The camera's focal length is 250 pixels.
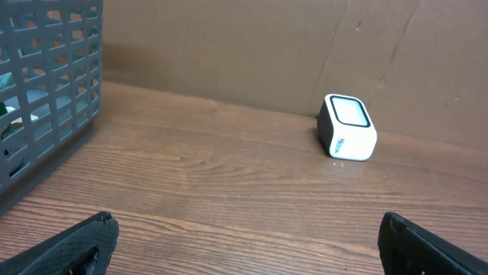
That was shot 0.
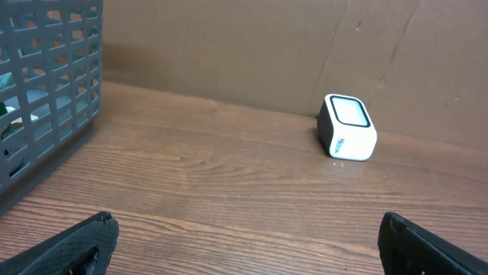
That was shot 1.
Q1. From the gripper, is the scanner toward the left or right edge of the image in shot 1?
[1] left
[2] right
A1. [2]

